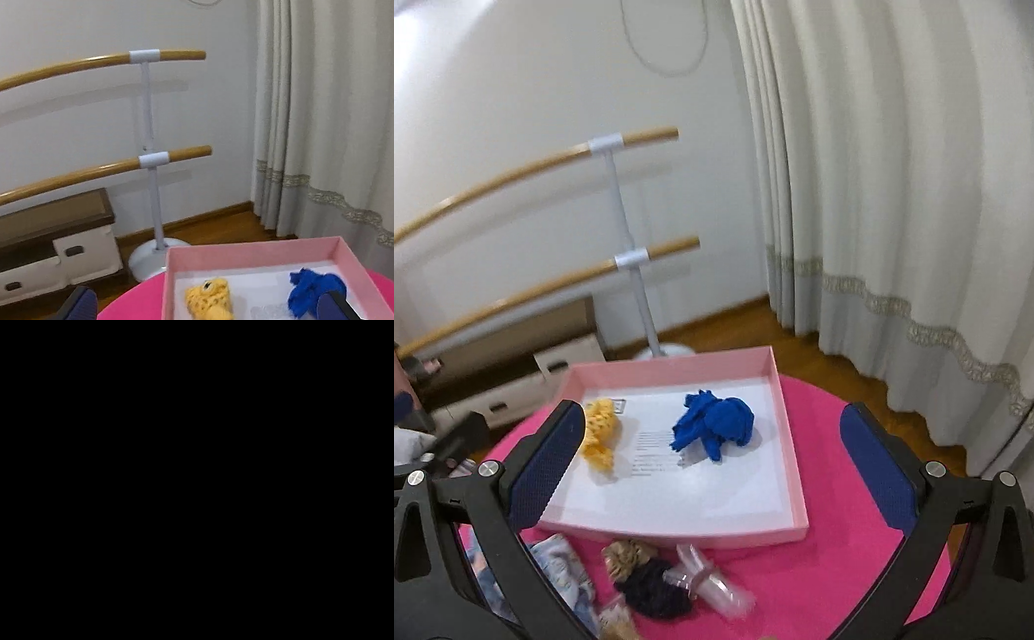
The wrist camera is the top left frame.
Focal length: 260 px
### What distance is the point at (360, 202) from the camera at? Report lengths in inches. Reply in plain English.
The camera sees the point at (360, 202) at a depth of 39.5 inches.

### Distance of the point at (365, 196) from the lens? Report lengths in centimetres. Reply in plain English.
The point at (365, 196) lies at roughly 98.9 centimetres from the camera.

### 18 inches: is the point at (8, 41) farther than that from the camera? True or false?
True.

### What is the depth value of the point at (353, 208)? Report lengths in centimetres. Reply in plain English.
The point at (353, 208) lies at roughly 105.9 centimetres from the camera.

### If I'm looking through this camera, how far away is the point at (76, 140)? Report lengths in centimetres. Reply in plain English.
The distance between the lens and the point at (76, 140) is 114.1 centimetres.

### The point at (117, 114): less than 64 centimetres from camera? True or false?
False.

